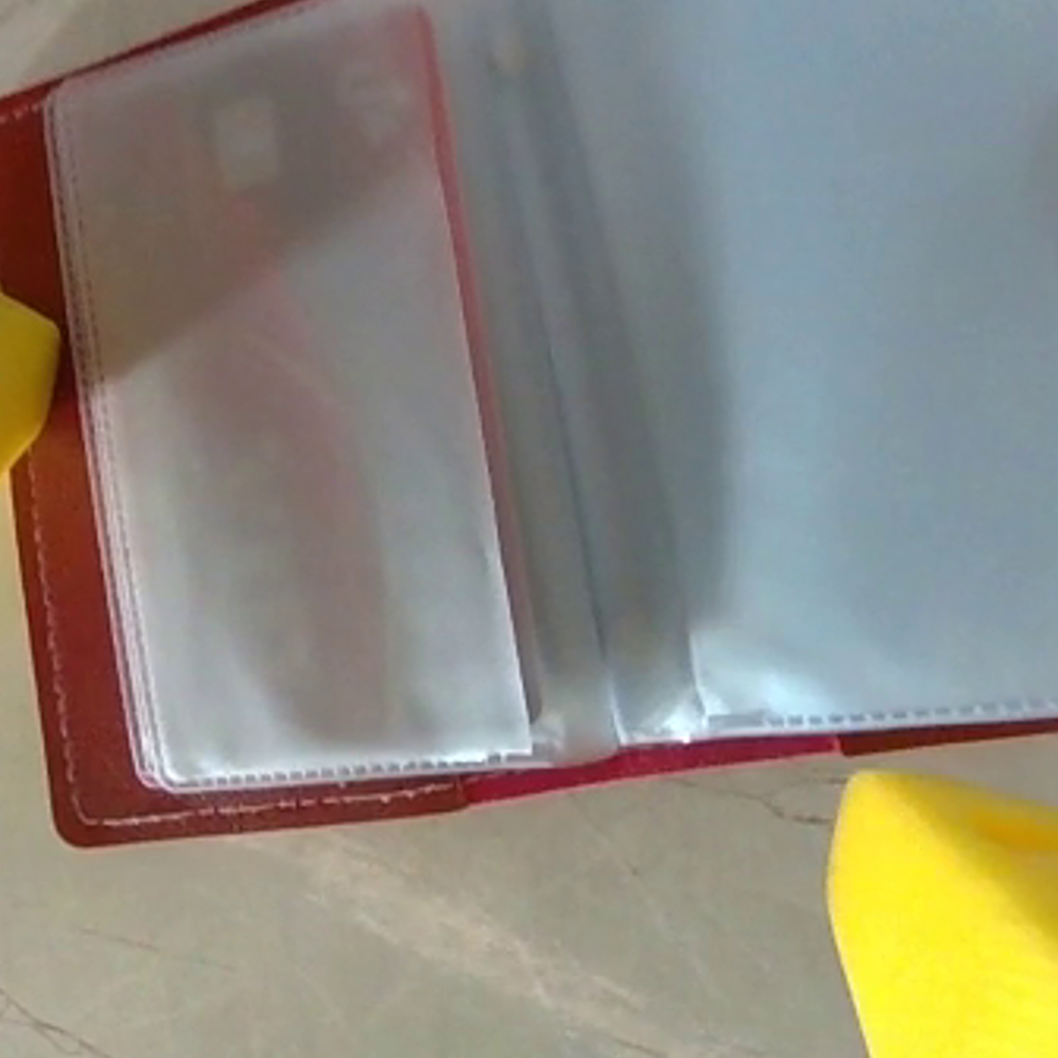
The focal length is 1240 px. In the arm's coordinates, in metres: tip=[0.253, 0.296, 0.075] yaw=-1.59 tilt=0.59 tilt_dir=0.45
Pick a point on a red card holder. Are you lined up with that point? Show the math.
Red card holder: at (162, 801)
Spot straight below the gripper: (510, 711)
Offset right in the image ≈ -0.049 m
Offset up in the image ≈ -0.016 m
Image right, in the arm's axes = (cos(yaw), sin(yaw)) = (cos(-1.59), sin(-1.59)) = (-0.019, -1.000)
Image up, in the arm's axes = (-sin(yaw), cos(yaw)) = (1.000, -0.019)
Move = offset right * image right + offset up * image up = -0.049 * (-0.019, -1.000) + (-0.016) * (1.000, -0.019) = (-0.015, 0.049) m
Target = tip + move = (0.253, 0.296) + (-0.015, 0.049) = (0.238, 0.345) m
Length of the move = sqrt((-0.015)^2 + 0.049^2) = 0.051 m
Lined up (within 0.02 m)? 0.051 >= 0.02, so no
